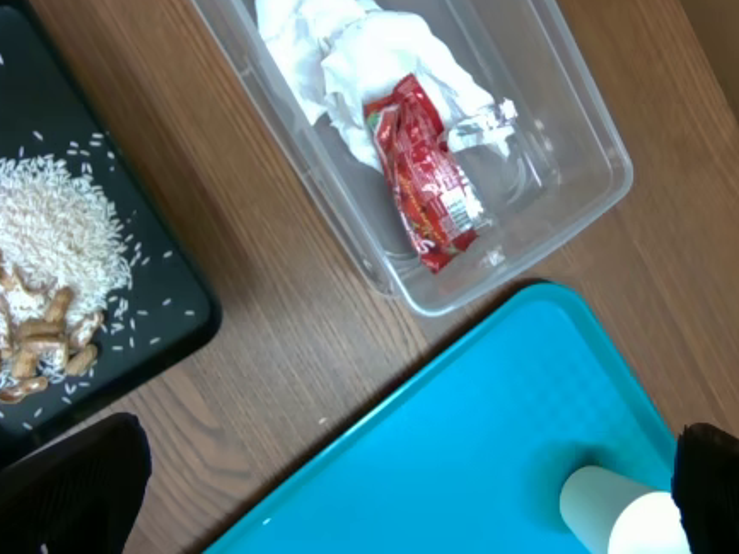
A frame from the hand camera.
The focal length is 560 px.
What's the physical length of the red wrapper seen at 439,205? Best guess, 12.7 cm.
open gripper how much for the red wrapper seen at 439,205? Probably around 5.1 cm.
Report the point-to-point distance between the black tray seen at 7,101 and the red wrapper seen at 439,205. It's about 29.5 cm.
